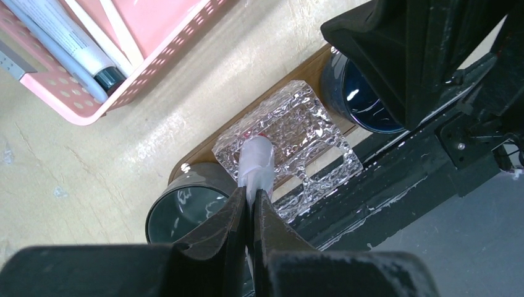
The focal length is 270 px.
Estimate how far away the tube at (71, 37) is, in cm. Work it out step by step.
Physical span ≈ 2.7 cm
Edge pixels: (62, 47), (80, 28)
Apparent span = sqrt((80 - 62)^2 + (47 - 28)^2) = 26 px
Distance = focal length * physical span / apparent span = 270 * 2.7 / 26 = 28.0 cm
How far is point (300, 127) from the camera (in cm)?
23.2
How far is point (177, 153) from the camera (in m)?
0.337
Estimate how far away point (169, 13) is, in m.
0.294
